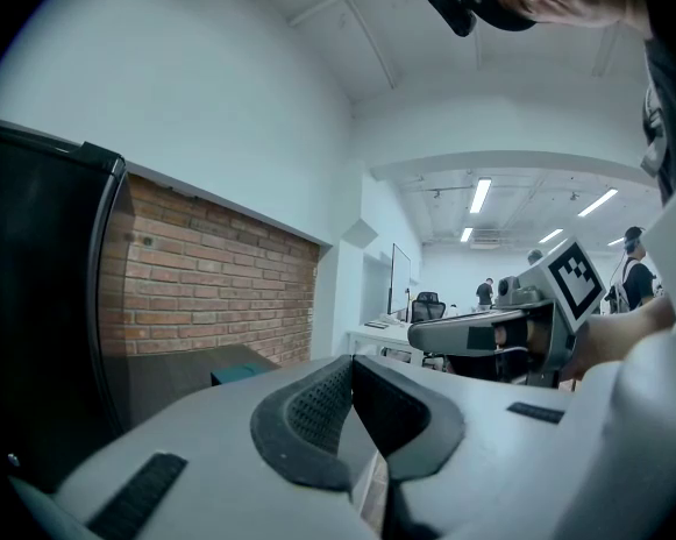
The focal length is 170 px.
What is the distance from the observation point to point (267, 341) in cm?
98.9

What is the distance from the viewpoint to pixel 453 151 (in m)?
1.043

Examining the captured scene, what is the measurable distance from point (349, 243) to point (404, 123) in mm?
1240

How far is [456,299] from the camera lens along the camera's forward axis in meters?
4.488

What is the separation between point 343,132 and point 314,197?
2.972ft

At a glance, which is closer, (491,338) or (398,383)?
(398,383)

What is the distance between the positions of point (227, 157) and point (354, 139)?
1.366 m

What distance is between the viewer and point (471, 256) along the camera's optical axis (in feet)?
14.322

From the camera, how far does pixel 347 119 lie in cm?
148.6

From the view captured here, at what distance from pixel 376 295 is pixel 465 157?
5.831 feet

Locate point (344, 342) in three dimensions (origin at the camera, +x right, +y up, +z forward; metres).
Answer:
(0.052, -0.593, 1.369)

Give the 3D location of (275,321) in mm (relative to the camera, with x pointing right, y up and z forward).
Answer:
(-392, -320, 1045)

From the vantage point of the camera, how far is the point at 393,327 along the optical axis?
1.637 m

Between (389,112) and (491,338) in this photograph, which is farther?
(389,112)

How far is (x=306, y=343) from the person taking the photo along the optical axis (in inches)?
50.51

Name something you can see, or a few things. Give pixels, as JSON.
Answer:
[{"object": "box", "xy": [242, 375]}]

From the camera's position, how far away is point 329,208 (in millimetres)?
1310
